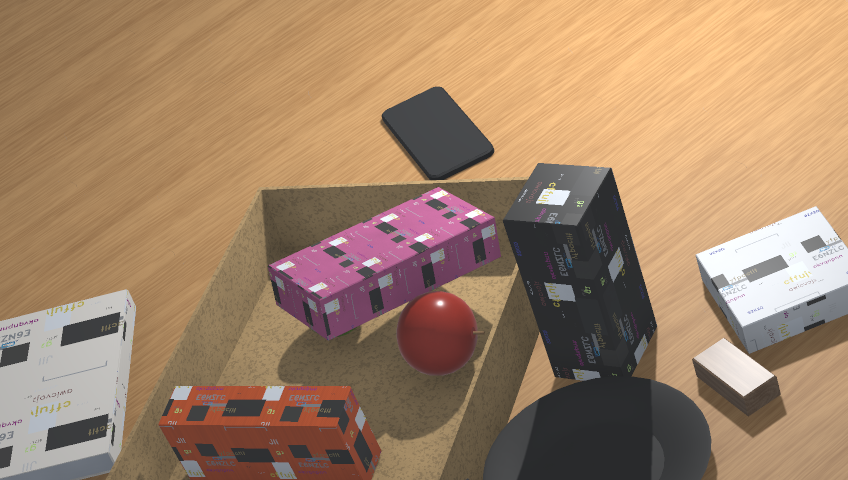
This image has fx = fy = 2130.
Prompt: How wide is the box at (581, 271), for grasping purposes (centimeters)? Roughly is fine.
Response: 10 cm.

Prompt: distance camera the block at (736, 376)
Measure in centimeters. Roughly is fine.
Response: 174 cm.

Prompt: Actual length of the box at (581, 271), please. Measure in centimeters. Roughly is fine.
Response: 19 cm.

